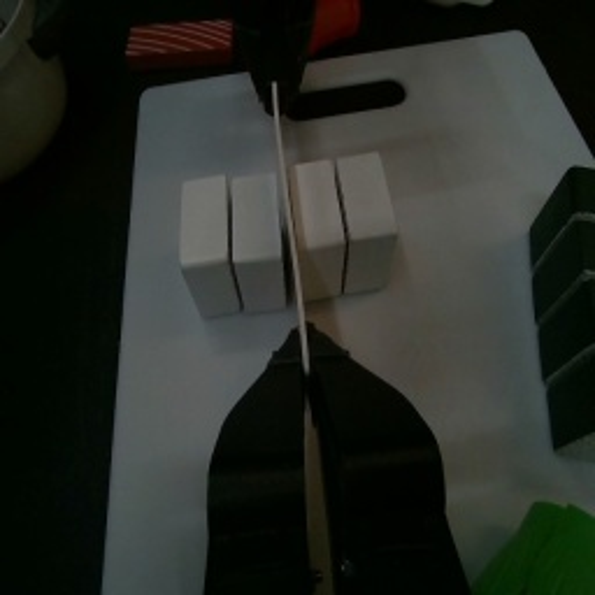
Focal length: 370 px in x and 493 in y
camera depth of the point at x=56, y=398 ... 0.16 meters
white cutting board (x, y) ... x=466, y=140
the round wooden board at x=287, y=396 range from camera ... Can't see any round wooden board
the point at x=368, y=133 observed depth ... 0.21 meters
